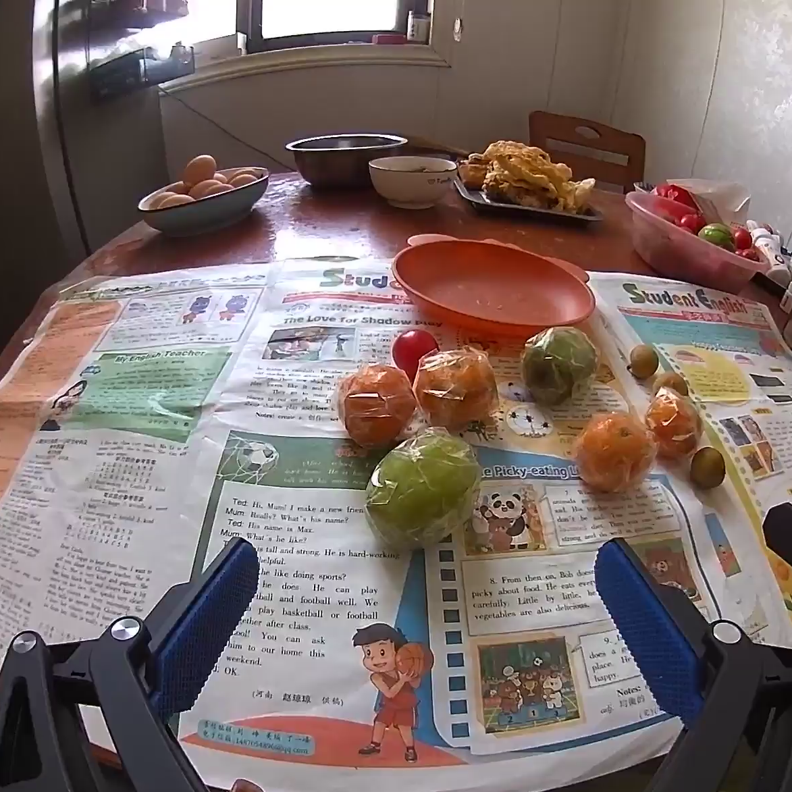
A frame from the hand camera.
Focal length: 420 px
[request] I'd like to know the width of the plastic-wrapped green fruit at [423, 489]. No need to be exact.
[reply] 50 mm
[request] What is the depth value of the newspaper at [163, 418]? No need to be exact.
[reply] 213 mm
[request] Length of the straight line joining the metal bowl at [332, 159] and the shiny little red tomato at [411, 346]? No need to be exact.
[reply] 422 mm
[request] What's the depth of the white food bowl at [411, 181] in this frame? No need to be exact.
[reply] 430 mm
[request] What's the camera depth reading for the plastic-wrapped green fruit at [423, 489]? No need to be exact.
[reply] 156 mm
